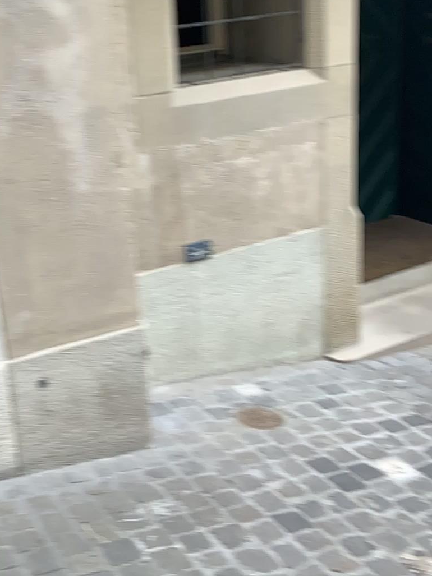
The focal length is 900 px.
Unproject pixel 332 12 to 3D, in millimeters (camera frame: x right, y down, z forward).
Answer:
(483, -1132, 3637)

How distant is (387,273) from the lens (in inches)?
183

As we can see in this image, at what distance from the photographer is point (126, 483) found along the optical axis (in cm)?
286

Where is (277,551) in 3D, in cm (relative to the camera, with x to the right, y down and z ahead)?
(17, 74, 259)

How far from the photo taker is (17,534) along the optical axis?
2541 millimetres

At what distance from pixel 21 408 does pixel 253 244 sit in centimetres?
132

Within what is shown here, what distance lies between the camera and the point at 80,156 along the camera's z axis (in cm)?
270

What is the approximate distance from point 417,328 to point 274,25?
5.36 feet

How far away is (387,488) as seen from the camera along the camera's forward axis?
298 cm

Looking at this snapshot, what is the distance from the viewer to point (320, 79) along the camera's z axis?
365 centimetres

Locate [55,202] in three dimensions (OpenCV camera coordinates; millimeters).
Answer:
(-489, -261, 2698)

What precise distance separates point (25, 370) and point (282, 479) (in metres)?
0.91

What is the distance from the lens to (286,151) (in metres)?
3.69

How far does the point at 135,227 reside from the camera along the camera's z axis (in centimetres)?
337

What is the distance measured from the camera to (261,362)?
3884mm
